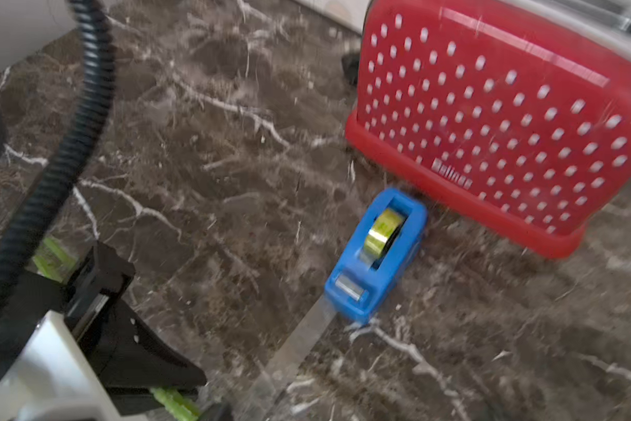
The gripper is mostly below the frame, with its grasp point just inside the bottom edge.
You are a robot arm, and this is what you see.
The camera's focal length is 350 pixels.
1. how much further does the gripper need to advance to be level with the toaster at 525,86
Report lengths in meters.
0.200 meters.
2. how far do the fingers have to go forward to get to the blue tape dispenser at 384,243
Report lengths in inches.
8.1 inches.
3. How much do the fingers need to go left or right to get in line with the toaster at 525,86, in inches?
Right 4.7 inches.
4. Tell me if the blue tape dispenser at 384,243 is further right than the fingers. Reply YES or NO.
YES.
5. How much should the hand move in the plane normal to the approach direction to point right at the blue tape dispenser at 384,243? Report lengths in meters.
Right 0.024 meters and down 0.064 meters.
